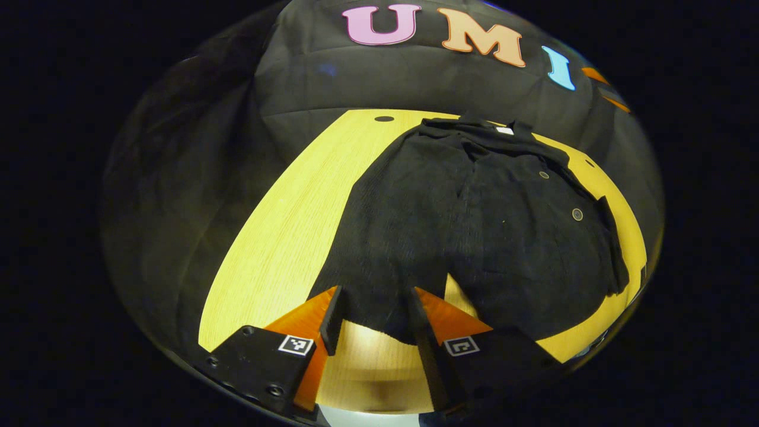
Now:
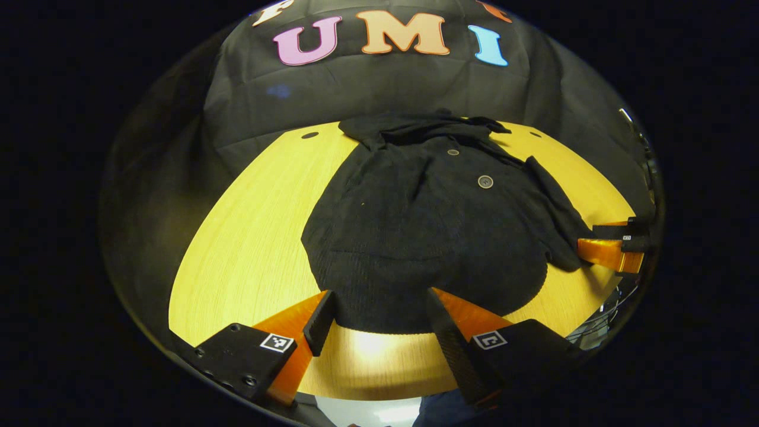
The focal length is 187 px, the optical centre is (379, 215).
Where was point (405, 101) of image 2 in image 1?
[477, 103]
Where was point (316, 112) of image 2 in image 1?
[382, 96]
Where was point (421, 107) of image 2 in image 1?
[490, 112]
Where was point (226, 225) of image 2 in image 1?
[309, 214]
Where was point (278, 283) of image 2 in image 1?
hidden
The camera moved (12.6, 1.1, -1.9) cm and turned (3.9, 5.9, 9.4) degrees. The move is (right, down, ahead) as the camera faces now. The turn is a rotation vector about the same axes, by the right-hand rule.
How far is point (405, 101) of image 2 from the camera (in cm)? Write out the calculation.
In image 1: (477, 103)
Lens distortion: too large to triangulate
Estimated depth: about 58.4 cm
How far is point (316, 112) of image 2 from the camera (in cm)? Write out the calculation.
In image 1: (382, 96)
Lens distortion: too large to triangulate
Estimated depth: about 60.9 cm
